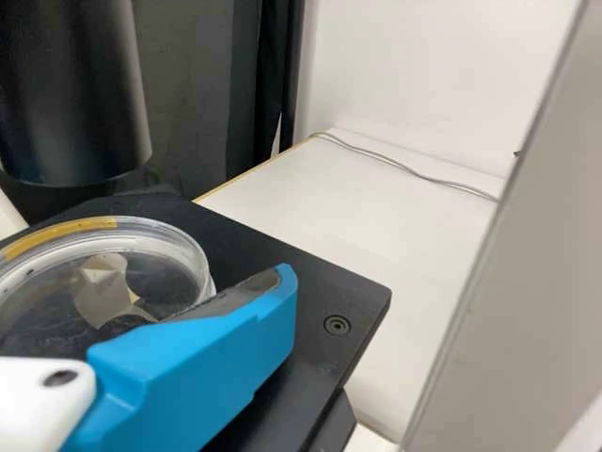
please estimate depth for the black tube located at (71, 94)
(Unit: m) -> 0.111 meters
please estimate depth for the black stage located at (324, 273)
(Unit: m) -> 0.225 meters
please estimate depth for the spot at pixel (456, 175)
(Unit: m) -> 0.737 meters
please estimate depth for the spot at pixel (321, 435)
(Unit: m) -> 0.158 meters
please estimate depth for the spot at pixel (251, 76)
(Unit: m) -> 0.902 meters
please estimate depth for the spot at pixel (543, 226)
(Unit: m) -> 0.059 meters
